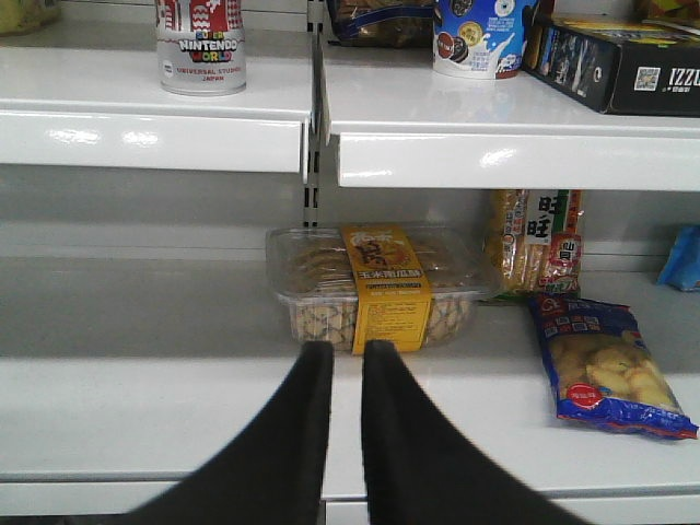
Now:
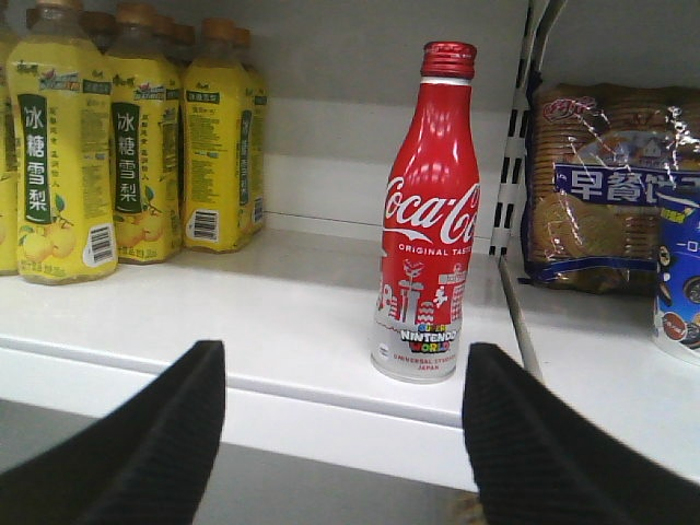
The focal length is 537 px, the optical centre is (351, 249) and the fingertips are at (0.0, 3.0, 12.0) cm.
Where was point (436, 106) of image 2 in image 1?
out of view
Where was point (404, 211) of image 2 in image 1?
out of view
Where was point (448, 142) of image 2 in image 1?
out of view
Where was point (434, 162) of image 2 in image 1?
out of view
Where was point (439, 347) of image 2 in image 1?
[220, 56]
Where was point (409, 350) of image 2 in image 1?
[191, 61]
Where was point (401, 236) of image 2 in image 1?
out of view
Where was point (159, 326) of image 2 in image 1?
out of view
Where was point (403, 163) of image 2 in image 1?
out of view
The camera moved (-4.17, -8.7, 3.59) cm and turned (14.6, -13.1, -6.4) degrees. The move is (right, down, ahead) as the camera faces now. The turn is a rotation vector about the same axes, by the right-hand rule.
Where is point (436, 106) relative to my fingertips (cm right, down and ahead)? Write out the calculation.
Same point in image 1: out of view, so can't triangulate
Depth by eye ≈ 27.8 cm
Right of the camera = (x - centre x) × depth / focal length = (436 - 351) × 27.8 / 537 = 4.4 cm
Down from the camera = (y - centre y) × depth / focal length = (106 - 249) × 27.8 / 537 = -7.4 cm
Offset = (right, down, depth) - fingertips = (4.4, -7.4, 27.8) - (0.0, 3.0, 12.0) = (4.4, -10.4, 15.8) cm
Would the fingertips close on that exact spot? no
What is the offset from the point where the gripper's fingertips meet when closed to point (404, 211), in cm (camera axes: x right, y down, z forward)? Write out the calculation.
Same point in image 1: out of view, so can't triangulate
Depth by eye ≈ 28.5 cm
Right of the camera = (x - centre x) × depth / focal length = (404 - 351) × 28.5 / 537 = 2.8 cm
Down from the camera = (y - centre y) × depth / focal length = (211 - 249) × 28.5 / 537 = -2.0 cm
Offset = (right, down, depth) - fingertips = (2.8, -2.0, 28.5) - (0.0, 3.0, 12.0) = (2.8, -5.0, 16.5) cm
Would the fingertips close on that exact spot? no
